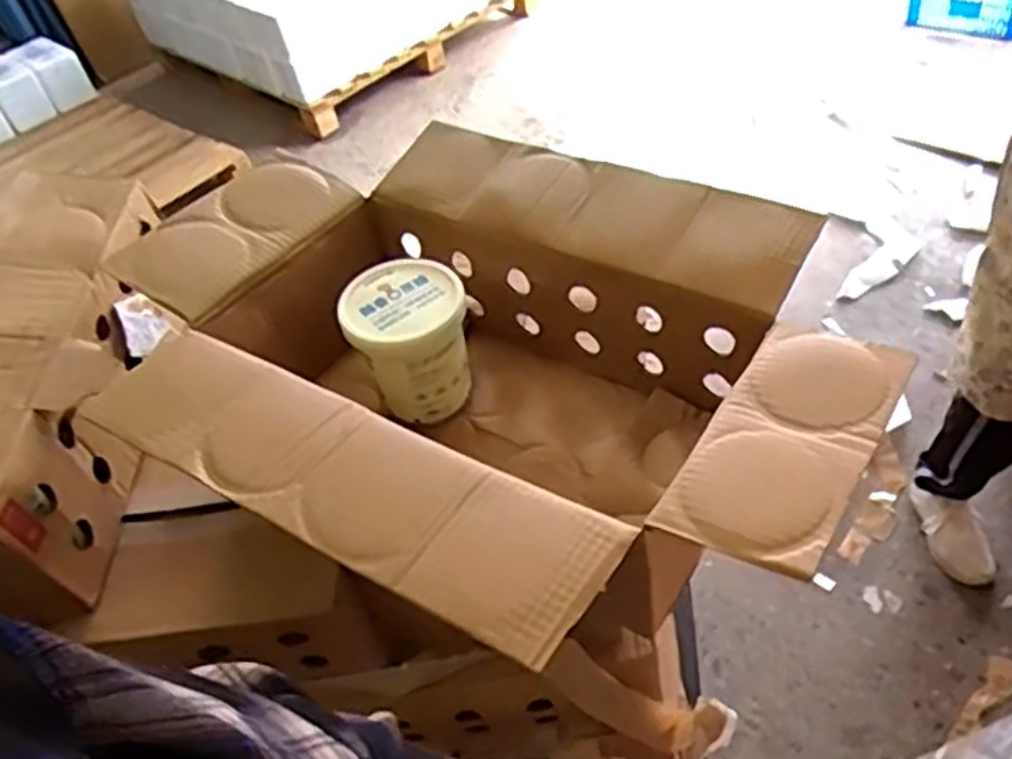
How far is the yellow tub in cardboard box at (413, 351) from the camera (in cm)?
87.3
